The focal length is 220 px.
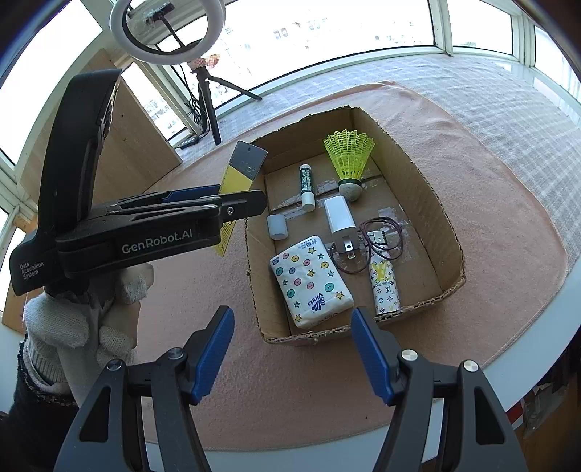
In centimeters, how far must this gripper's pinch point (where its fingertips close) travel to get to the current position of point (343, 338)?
9.6

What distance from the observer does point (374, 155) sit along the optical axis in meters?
0.258

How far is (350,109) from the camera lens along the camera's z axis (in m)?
0.252

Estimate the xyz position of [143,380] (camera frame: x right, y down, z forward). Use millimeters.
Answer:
(-55, 48, 60)

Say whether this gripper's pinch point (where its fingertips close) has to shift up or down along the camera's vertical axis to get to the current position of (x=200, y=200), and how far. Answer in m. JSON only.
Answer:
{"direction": "up", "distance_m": 0.066}

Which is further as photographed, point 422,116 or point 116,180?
point 116,180

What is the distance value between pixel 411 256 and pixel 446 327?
0.080m

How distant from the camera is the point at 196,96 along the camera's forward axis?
43.7 centimetres

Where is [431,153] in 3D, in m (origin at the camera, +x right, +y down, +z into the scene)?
(0.200, -0.142, 0.253)

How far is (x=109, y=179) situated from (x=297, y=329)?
24.38 inches

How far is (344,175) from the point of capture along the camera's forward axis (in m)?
0.248

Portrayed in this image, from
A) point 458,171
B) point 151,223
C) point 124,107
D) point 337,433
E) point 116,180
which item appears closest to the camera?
point 151,223

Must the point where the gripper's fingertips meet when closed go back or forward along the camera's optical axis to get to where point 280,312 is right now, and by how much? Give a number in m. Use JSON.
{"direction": "forward", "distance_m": 0.080}

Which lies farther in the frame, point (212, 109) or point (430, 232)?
point (212, 109)

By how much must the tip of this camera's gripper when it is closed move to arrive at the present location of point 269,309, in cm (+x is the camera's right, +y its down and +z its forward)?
(-2.0, 1.4, 6.1)

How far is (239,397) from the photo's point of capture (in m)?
0.202

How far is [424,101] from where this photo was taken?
0.300 metres

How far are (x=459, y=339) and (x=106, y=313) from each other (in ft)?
0.921

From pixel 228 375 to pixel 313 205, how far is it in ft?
0.717

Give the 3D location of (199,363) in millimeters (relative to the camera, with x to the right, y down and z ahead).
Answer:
(-33, 41, 70)

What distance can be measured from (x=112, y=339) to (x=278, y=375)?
161mm

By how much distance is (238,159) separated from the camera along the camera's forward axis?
0.170 m

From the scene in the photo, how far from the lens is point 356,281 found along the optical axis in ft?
0.696

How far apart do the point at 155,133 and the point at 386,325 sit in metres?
0.583

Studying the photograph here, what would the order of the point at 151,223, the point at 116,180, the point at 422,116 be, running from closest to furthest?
1. the point at 151,223
2. the point at 422,116
3. the point at 116,180

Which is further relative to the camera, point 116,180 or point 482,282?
point 116,180

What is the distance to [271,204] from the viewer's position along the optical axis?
294 millimetres
